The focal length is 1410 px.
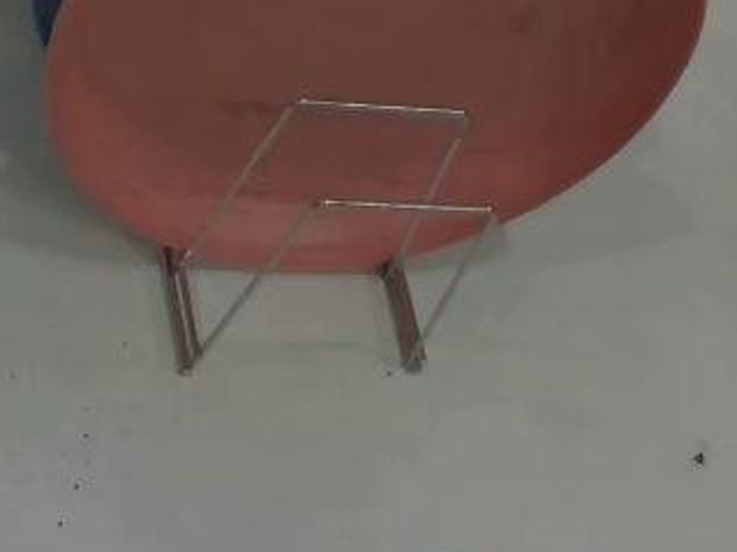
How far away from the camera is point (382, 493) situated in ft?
1.385

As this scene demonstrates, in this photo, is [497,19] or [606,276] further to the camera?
[606,276]

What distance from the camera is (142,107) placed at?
1.227 feet

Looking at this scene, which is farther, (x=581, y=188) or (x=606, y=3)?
(x=581, y=188)

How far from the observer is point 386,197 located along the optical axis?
1.424ft

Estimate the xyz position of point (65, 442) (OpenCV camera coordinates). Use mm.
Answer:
(-86, 47, 395)

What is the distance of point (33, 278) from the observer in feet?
1.368

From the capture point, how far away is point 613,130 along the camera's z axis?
424mm

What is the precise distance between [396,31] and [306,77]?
0.027m

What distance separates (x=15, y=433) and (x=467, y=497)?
0.138 m

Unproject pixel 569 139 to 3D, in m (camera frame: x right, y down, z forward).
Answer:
(0.059, -0.040, 0.427)

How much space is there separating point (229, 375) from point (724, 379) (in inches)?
6.88

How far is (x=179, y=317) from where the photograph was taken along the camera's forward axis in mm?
424

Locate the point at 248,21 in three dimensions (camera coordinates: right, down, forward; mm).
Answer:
(-30, -64, 360)

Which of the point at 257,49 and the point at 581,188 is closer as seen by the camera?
the point at 257,49

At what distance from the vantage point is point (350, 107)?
0.390 meters

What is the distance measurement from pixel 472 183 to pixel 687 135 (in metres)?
0.145

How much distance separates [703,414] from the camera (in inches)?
18.89

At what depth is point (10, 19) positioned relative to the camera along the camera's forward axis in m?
0.461

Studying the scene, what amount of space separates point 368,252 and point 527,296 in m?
0.063

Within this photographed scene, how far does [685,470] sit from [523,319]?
0.231 feet
